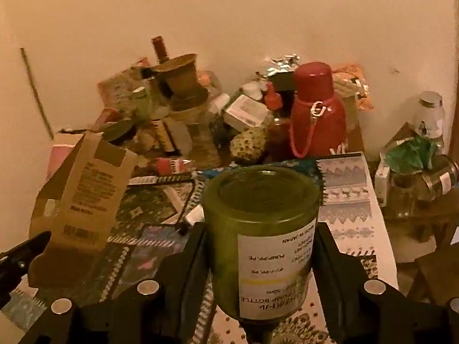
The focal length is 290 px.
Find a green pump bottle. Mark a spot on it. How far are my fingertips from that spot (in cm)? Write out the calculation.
Where the fingertips would meet: pixel (259, 239), depth ≈ 12.9 cm
Green pump bottle: pixel (260, 234), depth ≈ 8.9 cm
Ahead = object depth - fingertip depth = 8.9 - 12.9 = -4.0 cm
Right of the fingertips ≈ 0.0 cm
Down from the fingertips ≈ -1.3 cm
Distance = √(ahead² + right² + down²) = √((-4.0)² + 0.0² + (-1.3)²) = 4.2 cm
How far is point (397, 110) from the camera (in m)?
0.772
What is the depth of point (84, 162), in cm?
14.3
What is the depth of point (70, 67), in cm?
84.3
